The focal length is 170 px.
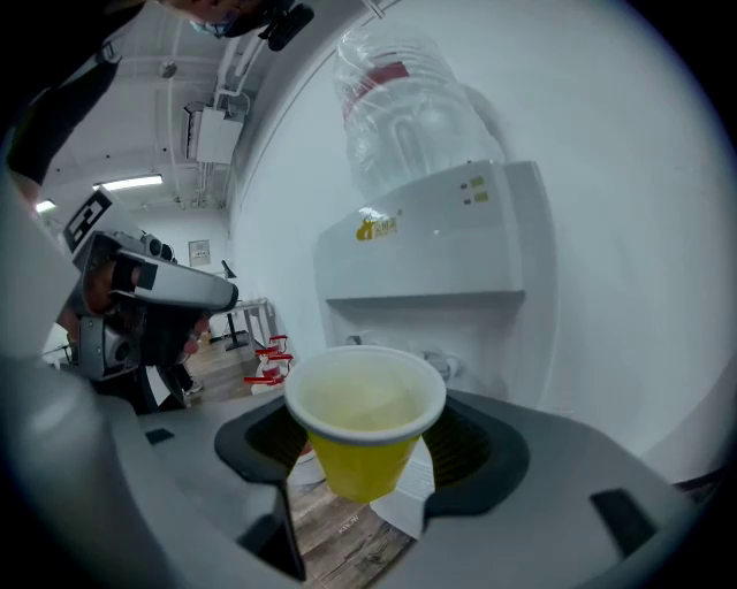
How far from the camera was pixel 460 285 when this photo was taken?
0.401 feet

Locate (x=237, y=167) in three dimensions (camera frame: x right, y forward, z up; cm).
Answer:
(-199.3, 190.4, 198.3)

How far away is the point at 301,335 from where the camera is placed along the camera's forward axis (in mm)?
1022

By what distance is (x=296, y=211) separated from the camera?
2.733 ft

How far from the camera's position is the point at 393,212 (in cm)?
15.0

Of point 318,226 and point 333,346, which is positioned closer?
point 333,346

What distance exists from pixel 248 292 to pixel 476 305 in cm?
245.3

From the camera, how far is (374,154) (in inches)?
8.52

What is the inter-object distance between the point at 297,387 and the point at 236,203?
3.110m

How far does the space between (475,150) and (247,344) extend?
10.842ft

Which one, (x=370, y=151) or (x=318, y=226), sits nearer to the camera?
(x=370, y=151)

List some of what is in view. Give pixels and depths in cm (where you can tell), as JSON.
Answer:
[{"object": "white water dispenser", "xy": [431, 254]}, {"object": "cup", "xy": [365, 423]}, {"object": "taps", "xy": [443, 366], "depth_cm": 17.6}]

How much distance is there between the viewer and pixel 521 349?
0.104 m

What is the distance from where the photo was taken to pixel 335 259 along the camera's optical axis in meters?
0.221

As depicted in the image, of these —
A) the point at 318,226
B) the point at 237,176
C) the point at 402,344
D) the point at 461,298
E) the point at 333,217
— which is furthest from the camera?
the point at 237,176

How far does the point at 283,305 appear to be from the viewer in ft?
3.730

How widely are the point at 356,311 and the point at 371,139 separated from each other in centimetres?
25.7

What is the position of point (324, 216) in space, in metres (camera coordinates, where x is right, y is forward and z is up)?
(-0.186, 0.680, 0.338)
